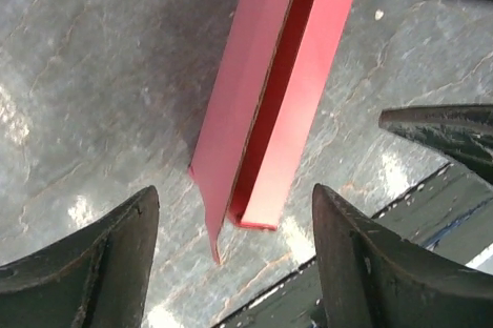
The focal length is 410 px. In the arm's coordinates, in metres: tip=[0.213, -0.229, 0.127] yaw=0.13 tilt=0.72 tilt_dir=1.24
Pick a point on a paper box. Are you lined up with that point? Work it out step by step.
Paper box: at (237, 151)
Going straight down, the gripper lands at: (165, 128)
Offset right in the picture ≈ 0.014 m
Offset up in the picture ≈ 0.005 m (as if seen from straight overhead; perspective puts the point's pixel below the landing spot)
Picture right, in the arm's axes = (cos(yaw), sin(yaw)) = (cos(0.13), sin(0.13)) = (0.992, 0.130)
Picture up, in the arm's axes = (-sin(yaw), cos(yaw)) = (-0.130, 0.992)
Move = offset right * picture right + offset up * picture up = 0.014 * (0.992, 0.130) + 0.005 * (-0.130, 0.992) = (0.013, 0.007) m
New position = tip + move = (0.213, -0.229) + (0.013, 0.007) = (0.226, -0.222) m
Length of the move = sqrt(0.013^2 + 0.007^2) = 0.015 m
Lined up (within 0.02 m)? 0.015 < 0.02, so yes
